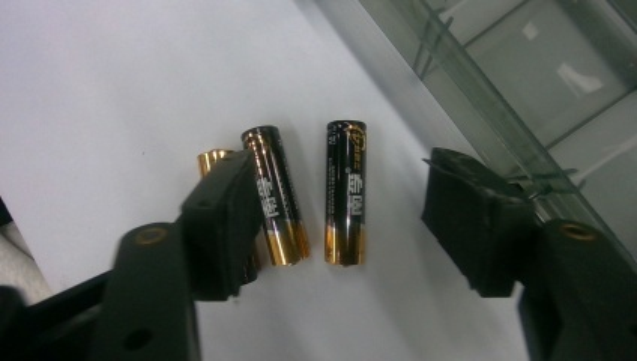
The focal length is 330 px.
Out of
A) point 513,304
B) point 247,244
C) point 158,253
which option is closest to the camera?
point 158,253

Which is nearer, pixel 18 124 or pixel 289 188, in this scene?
pixel 289 188

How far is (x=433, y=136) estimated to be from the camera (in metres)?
0.12

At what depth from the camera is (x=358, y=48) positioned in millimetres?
122

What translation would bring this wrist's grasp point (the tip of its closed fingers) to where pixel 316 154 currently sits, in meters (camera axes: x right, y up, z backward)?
(-0.009, 0.016, -0.011)

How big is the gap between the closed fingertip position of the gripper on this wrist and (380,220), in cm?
1.7

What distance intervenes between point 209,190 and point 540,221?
75mm

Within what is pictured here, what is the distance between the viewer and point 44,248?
5.50 inches

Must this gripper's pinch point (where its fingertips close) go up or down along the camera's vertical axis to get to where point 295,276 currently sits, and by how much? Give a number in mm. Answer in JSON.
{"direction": "down", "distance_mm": 29}

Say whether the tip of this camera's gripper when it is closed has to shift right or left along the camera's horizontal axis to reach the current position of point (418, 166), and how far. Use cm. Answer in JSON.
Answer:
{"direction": "right", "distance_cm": 2.7}

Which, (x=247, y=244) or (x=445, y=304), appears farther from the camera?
(x=445, y=304)

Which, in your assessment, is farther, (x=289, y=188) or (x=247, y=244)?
(x=289, y=188)

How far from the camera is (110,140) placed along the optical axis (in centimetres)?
13.7

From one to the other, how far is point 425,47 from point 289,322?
0.10 meters

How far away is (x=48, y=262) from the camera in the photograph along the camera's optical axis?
0.456ft

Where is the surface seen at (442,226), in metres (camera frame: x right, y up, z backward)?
(0.035, -0.013, -0.091)

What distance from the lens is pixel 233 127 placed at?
128 mm

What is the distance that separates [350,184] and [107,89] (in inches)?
4.39

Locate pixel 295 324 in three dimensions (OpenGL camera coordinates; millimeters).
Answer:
(-8, -54, -122)

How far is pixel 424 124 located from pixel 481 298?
0.211ft

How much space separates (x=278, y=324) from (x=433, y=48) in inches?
4.18

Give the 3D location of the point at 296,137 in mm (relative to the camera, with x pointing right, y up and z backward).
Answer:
(-8, 16, -124)

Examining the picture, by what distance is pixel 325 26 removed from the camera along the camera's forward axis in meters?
0.12

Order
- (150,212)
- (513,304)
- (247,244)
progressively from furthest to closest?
(150,212)
(513,304)
(247,244)

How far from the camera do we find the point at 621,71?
0.11 metres

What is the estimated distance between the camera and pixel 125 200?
13.5 cm

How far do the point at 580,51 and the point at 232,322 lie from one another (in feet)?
0.52
